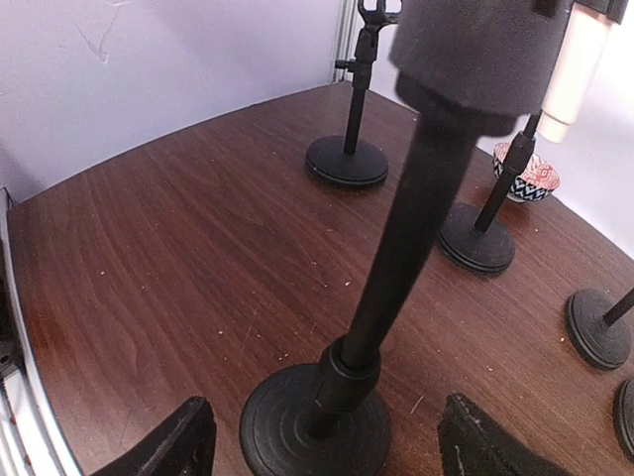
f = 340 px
Would the patterned bowl @ (522, 192) be right of centre in a horizontally flipped copy of this image? -> no
If this photo were cropped to just its right half, would most of the patterned bowl @ (522, 192) survive the crop? -> yes
To tow the stand @ (597, 331) toward the nearer side edge of the picture, do you pull it left? -> no
